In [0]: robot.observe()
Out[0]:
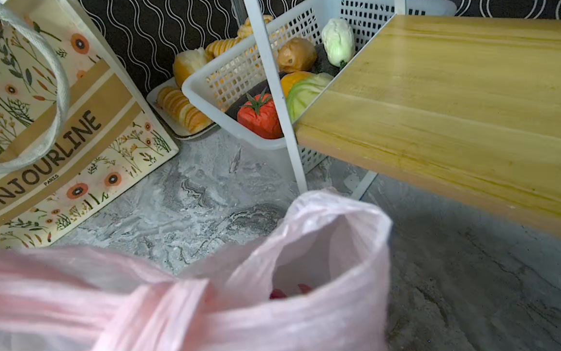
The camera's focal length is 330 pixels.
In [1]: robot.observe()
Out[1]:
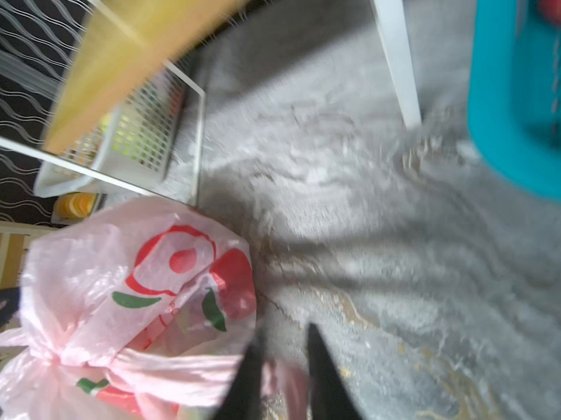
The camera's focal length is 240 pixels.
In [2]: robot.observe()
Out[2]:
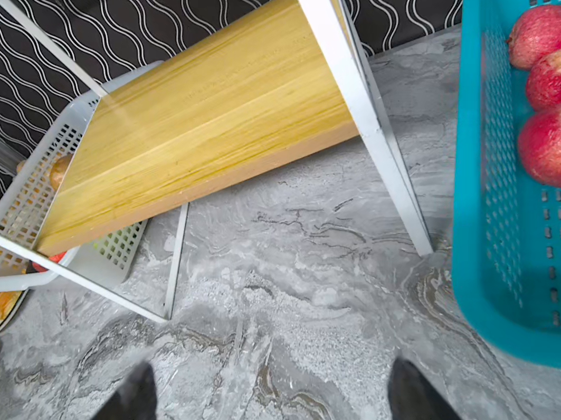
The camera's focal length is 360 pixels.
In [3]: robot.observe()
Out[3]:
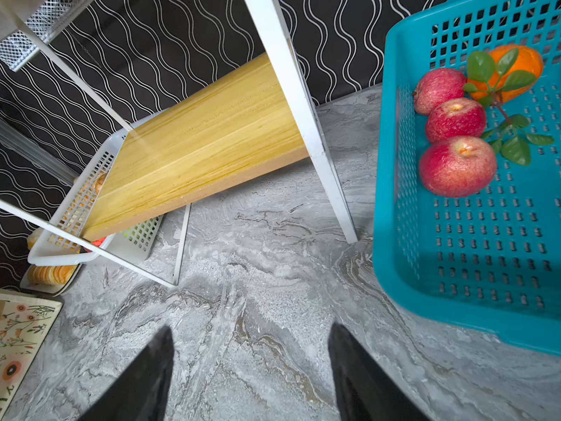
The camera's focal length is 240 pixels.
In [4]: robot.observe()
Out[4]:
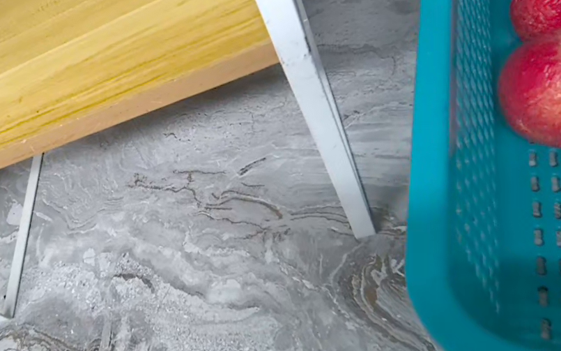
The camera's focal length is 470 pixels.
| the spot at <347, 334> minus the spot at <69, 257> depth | -7.5 cm. |
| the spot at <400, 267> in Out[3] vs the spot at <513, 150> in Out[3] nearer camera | The spot at <400, 267> in Out[3]. |
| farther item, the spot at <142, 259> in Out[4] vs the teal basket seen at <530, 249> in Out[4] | The spot at <142, 259> in Out[4]. |
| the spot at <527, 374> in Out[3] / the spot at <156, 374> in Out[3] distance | 27.1 cm. |
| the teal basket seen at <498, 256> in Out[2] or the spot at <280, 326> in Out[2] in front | The teal basket seen at <498, 256> in Out[2]. |
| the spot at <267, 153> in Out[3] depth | 19.6 cm. |
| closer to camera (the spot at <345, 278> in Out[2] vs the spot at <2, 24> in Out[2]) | The spot at <345, 278> in Out[2]. |
